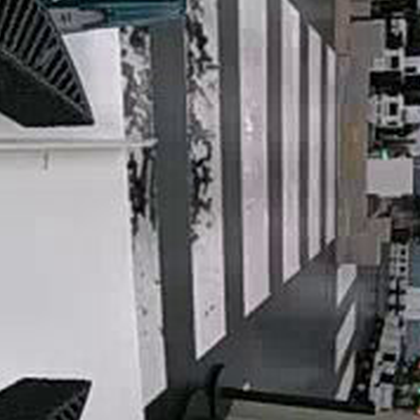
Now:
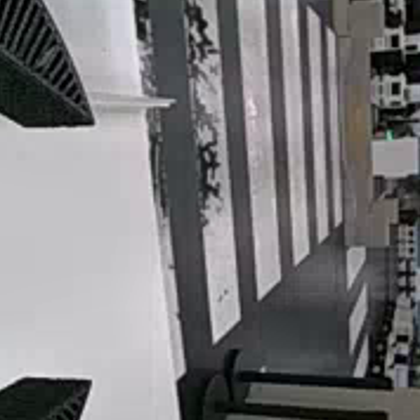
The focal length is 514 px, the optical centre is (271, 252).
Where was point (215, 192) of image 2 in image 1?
[207, 207]
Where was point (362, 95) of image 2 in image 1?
[359, 114]
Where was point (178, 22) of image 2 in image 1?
[178, 37]
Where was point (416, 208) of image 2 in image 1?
[409, 227]
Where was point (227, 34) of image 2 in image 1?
[227, 50]
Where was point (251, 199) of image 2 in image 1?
[243, 215]
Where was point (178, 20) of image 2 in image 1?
[178, 35]
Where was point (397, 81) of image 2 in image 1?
[395, 101]
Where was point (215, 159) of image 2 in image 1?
[209, 174]
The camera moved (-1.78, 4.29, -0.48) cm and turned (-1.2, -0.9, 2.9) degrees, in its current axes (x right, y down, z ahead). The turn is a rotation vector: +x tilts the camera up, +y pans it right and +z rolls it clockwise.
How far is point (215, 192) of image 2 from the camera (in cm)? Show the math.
Same point in image 1: (207, 207)
Lens distortion: small
Without the rotation = (207, 207) rotated by (1.2, 0.9, -2.9) degrees = (213, 199)
Shift in y = 199 - 192 = 7 px, too small to triangulate
Depth by eye: about 270.8 cm
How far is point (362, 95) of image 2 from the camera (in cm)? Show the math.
Same point in image 1: (359, 114)
Lens distortion: small
Without the rotation = (359, 114) rotated by (1.2, 0.9, -2.9) degrees = (360, 97)
Shift in x = 360 - 362 = -2 px, too small to triangulate
Depth by eye: about 727.0 cm
